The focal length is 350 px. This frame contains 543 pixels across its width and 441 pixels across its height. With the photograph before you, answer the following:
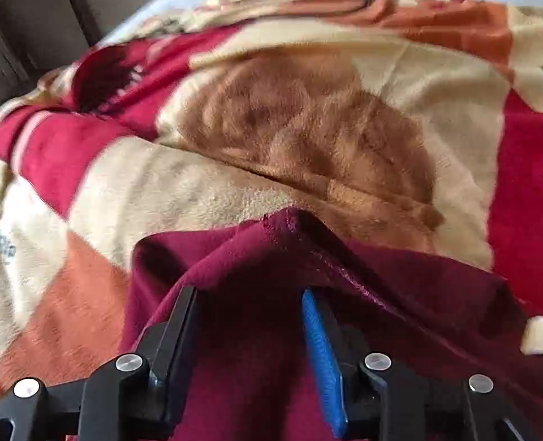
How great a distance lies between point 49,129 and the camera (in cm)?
24.9

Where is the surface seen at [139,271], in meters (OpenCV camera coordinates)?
(-0.055, 0.022, 0.138)

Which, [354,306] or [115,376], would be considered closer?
[115,376]

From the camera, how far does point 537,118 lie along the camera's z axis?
0.21 metres

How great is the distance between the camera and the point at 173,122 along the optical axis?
24.1 centimetres

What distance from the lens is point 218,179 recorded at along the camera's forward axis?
0.19 meters

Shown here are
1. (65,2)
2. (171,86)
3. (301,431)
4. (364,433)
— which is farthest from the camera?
(65,2)

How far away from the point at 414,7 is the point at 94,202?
337 mm

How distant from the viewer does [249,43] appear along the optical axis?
24.1cm

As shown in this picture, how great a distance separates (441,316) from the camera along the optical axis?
4.71 inches

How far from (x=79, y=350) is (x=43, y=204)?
0.12 m

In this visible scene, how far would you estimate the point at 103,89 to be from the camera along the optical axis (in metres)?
0.33

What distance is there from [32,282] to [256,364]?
0.601 feet

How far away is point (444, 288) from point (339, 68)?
0.17 m

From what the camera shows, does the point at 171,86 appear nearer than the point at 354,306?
No

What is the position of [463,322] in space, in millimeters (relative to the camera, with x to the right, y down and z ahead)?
(78, 41, 121)

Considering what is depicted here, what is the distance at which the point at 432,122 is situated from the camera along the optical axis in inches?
8.41

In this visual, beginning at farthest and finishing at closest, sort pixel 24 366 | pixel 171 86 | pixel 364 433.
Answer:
1. pixel 171 86
2. pixel 24 366
3. pixel 364 433

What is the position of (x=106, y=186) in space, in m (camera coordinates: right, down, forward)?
(-0.102, -0.021, 0.198)

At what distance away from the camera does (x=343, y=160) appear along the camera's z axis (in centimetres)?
21.8

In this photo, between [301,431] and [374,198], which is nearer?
[301,431]

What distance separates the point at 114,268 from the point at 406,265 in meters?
0.15

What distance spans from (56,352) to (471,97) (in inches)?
13.25
